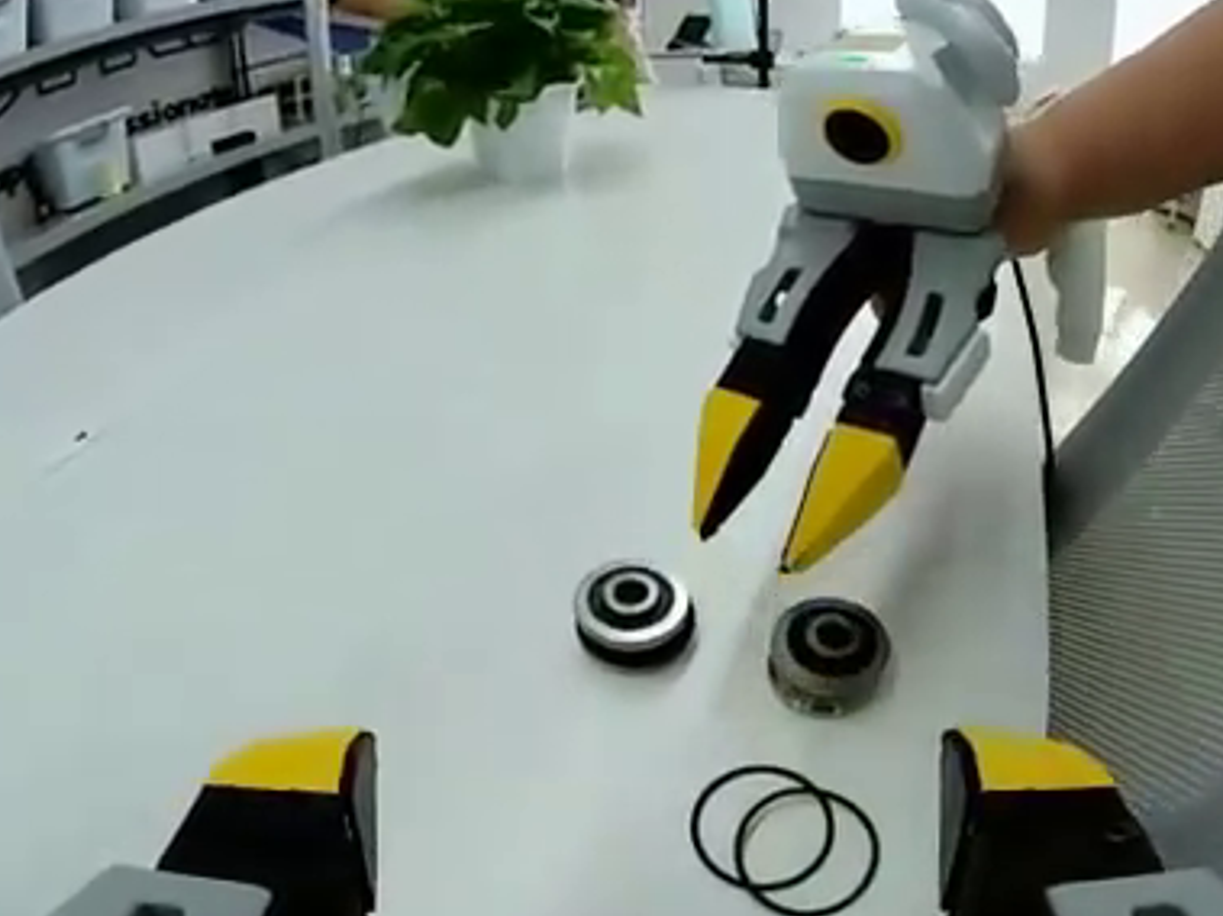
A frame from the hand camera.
**Question:** Going by the picture alone, is the green plant up or down from the small round metal wheel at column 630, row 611? One word.
**Answer:** up

**Question:** Robot gripper fingers open to 3 centimeters: is the small round metal wheel narrow enough to fit between them? (Y/N)
**Answer:** N

**Question:** Does the small round metal wheel lie closer to the camera than the green plant, or farther from it?
**Answer:** closer

